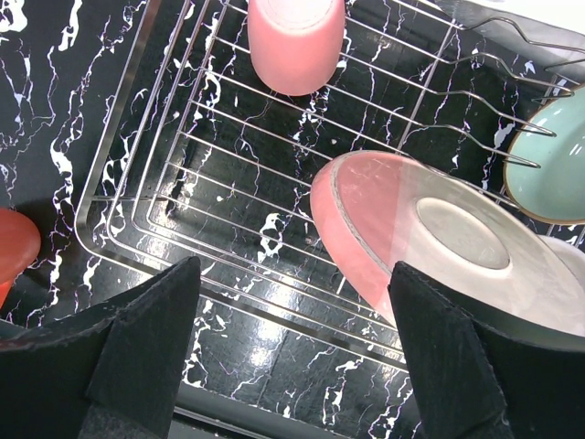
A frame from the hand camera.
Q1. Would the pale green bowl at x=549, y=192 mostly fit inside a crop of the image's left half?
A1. no

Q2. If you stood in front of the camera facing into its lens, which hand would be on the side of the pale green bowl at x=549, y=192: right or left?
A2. left

